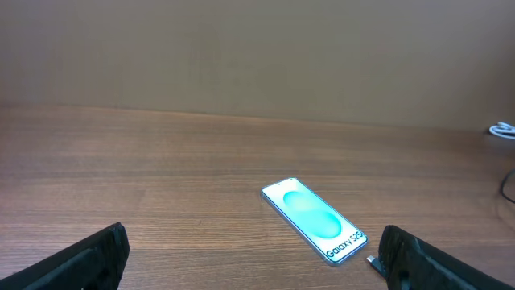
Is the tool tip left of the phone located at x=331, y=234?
yes
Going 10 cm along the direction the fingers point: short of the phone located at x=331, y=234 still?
yes
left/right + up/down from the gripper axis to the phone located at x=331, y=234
9.3 cm to the right and 17.2 cm down
